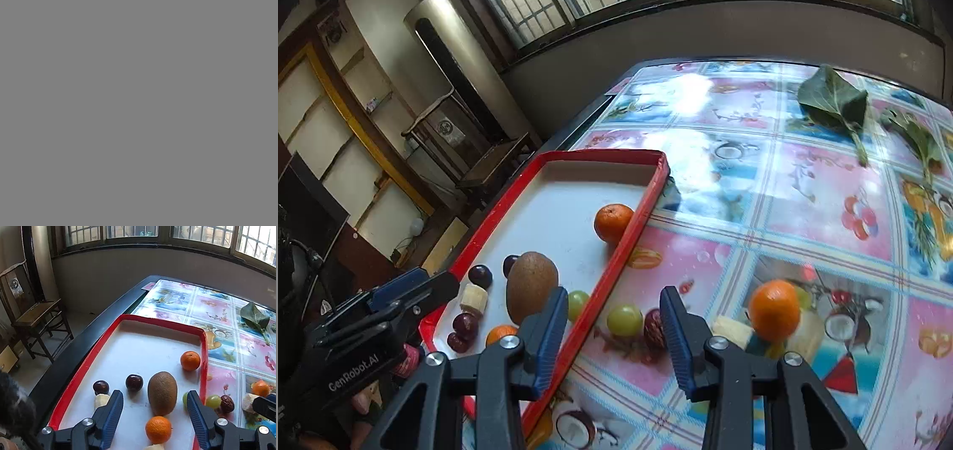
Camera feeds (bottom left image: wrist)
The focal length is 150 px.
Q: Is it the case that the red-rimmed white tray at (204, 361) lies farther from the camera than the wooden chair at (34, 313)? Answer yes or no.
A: No
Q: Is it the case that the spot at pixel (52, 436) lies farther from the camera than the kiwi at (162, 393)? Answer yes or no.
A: No
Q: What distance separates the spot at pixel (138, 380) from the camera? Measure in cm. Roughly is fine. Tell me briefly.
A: The spot at pixel (138, 380) has a depth from the camera of 21 cm.
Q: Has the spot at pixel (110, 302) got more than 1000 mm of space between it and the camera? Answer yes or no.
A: Yes
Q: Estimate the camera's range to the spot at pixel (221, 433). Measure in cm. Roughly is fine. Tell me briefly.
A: The distance between the lens and the spot at pixel (221, 433) is 6 cm.
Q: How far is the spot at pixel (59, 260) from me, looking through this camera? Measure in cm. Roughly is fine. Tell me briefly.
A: Looking through the camera, the spot at pixel (59, 260) is about 141 cm away.
